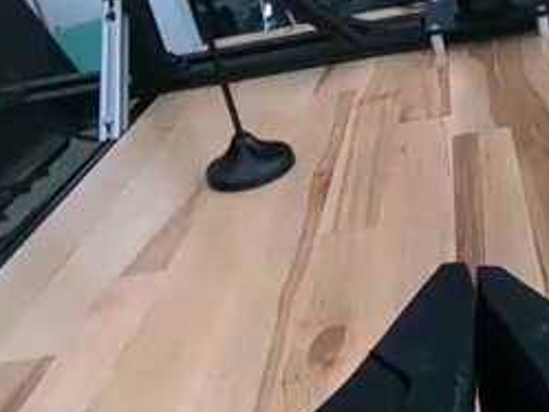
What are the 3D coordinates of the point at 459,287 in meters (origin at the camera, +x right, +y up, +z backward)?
(0.025, -0.011, -0.093)

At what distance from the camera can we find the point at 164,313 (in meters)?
0.438

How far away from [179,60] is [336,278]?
0.474 meters

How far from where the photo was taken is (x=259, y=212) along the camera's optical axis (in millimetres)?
517

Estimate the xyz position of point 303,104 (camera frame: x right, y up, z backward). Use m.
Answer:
(0.029, 0.096, -0.682)

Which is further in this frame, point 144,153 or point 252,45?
point 252,45

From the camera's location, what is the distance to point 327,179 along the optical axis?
0.532 meters

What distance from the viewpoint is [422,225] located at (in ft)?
1.439

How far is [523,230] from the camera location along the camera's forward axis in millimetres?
401

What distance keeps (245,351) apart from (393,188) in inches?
6.56

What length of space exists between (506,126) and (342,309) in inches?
8.78

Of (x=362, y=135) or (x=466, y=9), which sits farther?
(x=466, y=9)

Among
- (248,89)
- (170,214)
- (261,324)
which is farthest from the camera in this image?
(248,89)

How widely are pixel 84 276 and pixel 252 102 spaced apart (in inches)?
11.25

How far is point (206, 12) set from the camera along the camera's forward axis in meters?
0.540

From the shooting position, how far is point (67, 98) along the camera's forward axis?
86.0cm

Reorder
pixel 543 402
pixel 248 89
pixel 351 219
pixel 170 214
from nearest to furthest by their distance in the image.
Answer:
pixel 543 402 → pixel 351 219 → pixel 170 214 → pixel 248 89

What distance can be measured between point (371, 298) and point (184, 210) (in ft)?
0.672

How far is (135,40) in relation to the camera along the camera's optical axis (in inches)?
31.54

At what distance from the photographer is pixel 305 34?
2.686ft

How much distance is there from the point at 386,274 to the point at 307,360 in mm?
72

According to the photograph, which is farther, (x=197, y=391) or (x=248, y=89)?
(x=248, y=89)

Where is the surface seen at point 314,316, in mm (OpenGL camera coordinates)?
(23, -59, -391)
